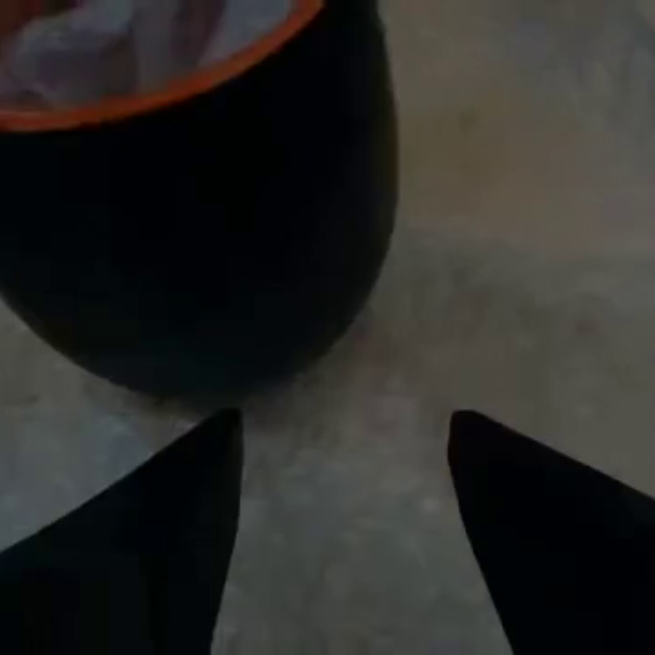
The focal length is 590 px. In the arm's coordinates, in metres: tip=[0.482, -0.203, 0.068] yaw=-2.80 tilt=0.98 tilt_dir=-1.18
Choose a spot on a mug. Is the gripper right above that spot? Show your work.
Mug: pixel (157, 201)
Going straight down, the gripper lands at: (341, 529)
Offset right in the picture ≈ -0.031 m
Offset up in the picture ≈ 0.029 m
Picture right, in the arm's axes = (cos(yaw), sin(yaw)) = (cos(-2.80), sin(-2.80)) = (-0.942, -0.335)
Picture up, in the arm's axes = (-sin(yaw), cos(yaw)) = (0.335, -0.942)
Move = offset right × picture right + offset up × picture up = -0.031 × (-0.942, -0.335) + 0.029 × (0.335, -0.942) = (0.039, -0.017) m
New position = tip + move = (0.482, -0.203) + (0.039, -0.017) = (0.521, -0.220) m
Distance to move = √(0.039² + (-0.017)²) = 0.043 m
Lined up (within 0.02 m)? 0.043 ≥ 0.02, so no
